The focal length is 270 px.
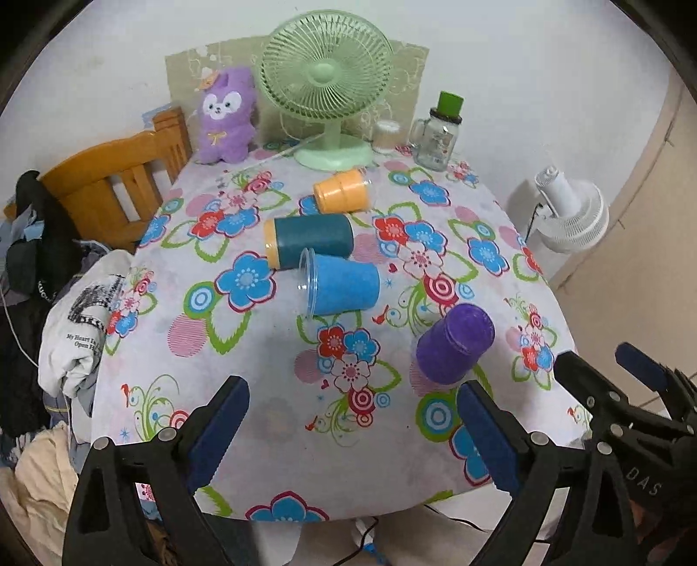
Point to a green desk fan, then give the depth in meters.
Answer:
(327,87), 0.311 meters

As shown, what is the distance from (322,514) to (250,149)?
69.6cm

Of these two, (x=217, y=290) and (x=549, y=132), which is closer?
(x=217, y=290)

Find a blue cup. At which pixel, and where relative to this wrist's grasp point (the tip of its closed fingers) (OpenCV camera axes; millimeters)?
[342,288], offset (-8, -50, 141)

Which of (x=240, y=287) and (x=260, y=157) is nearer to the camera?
(x=240, y=287)

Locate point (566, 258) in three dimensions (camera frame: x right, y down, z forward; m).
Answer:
(1.158, -0.240, 1.078)

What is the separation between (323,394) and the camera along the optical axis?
0.264m

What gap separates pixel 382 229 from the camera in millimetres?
406

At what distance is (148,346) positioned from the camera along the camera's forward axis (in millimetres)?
262

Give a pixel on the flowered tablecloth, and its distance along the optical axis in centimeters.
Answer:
(270,392), 25.9 centimeters

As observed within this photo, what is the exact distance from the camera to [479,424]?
0.085 meters

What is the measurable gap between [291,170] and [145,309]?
37.5 centimetres

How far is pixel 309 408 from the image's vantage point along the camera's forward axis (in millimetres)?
254

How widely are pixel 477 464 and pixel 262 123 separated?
2.494 feet

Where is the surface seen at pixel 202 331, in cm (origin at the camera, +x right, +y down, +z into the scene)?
(-17.7, 3.4, 28.5)

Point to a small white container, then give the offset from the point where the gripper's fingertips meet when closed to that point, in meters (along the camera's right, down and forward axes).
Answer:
(385, 137), offset (0.079, -0.413, 0.394)

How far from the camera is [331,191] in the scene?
0.369 metres

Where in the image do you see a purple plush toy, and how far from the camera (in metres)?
(227,118), 0.409 metres

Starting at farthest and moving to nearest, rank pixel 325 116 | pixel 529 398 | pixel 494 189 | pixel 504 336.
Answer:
pixel 494 189, pixel 325 116, pixel 504 336, pixel 529 398

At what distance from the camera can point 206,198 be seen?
0.419 meters

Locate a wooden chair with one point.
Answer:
(109, 187)

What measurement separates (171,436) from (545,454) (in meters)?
0.119

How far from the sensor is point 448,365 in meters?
0.247
